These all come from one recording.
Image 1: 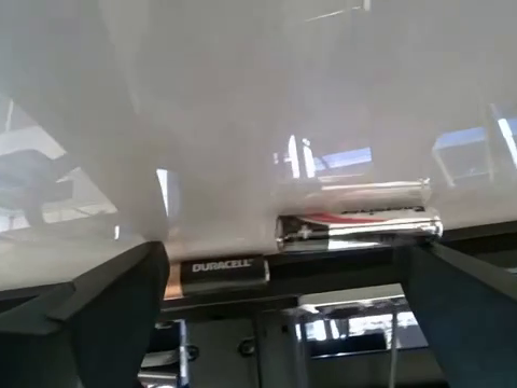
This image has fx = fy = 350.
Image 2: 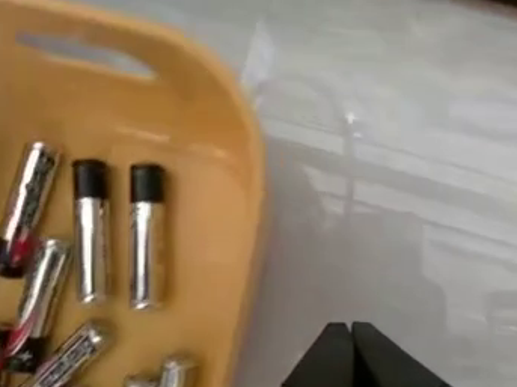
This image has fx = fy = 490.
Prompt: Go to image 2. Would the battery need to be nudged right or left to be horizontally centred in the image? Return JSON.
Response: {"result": "right"}

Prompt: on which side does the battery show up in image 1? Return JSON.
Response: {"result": "right"}

